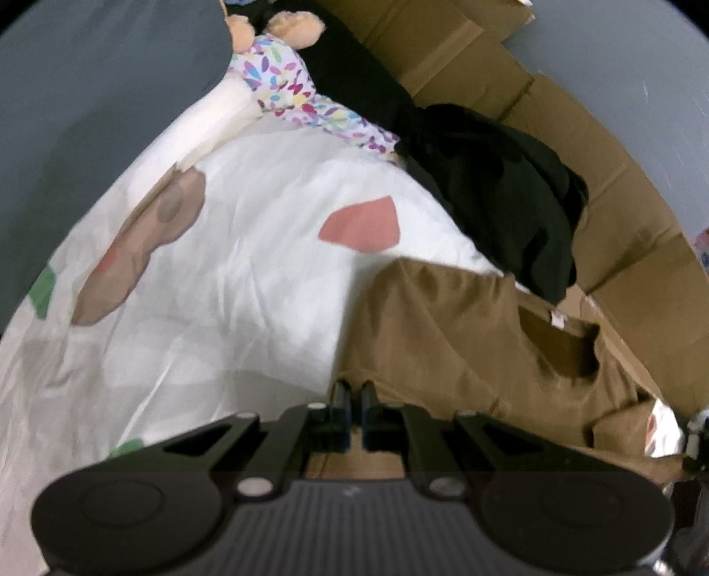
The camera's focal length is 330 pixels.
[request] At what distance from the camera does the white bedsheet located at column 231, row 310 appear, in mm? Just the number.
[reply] 245
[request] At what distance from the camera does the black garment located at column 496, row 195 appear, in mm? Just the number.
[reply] 320
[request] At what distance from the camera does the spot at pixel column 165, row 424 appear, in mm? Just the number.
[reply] 221
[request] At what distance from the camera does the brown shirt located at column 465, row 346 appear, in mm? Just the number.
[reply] 310
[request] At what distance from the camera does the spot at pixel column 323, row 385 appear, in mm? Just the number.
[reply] 258
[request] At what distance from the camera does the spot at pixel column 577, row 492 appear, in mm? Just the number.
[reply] 48
